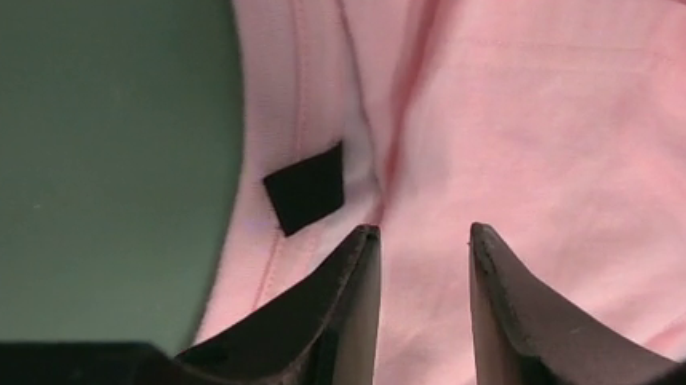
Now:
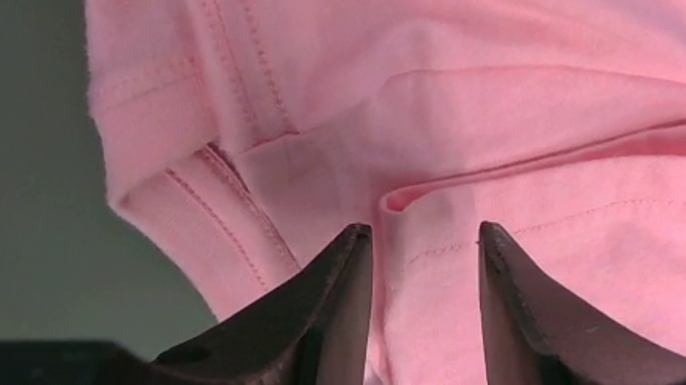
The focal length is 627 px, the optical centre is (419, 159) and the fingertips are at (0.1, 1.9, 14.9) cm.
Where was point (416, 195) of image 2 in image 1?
out of view
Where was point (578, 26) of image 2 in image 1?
out of view
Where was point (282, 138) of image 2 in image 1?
out of view
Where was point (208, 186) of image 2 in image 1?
out of view
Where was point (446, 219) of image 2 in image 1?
[503, 8]
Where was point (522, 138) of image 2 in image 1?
out of view
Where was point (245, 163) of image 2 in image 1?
out of view
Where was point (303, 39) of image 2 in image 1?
out of view
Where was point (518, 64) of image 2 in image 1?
out of view
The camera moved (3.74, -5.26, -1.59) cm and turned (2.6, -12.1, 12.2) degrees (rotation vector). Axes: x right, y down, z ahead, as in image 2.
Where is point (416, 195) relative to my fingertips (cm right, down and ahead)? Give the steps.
In image 1: out of view, so can't triangulate
Depth ~ 16.0 cm
Right of the camera = (x - centre x) * depth / focal length = (416 - 419) * 16.0 / 627 = -0.1 cm
Down from the camera = (y - centre y) * depth / focal length = (195 - 159) * 16.0 / 627 = 0.9 cm
Offset = (right, down, depth) - fingertips = (-0.1, 0.9, 16.0) - (0.1, 1.9, 14.9) = (-0.2, -1.0, 1.1) cm
Between the fingers? maybe
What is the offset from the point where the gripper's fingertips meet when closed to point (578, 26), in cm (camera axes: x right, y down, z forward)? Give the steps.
In image 1: out of view, so can't triangulate
Depth ~ 16.0 cm
Right of the camera = (x - centre x) * depth / focal length = (578 - 419) * 16.0 / 627 = 4.1 cm
Down from the camera = (y - centre y) * depth / focal length = (26 - 159) * 16.0 / 627 = -3.4 cm
Offset = (right, down, depth) - fingertips = (4.1, -3.4, 16.0) - (0.1, 1.9, 14.9) = (4.0, -5.3, 1.1) cm
Between the fingers? no
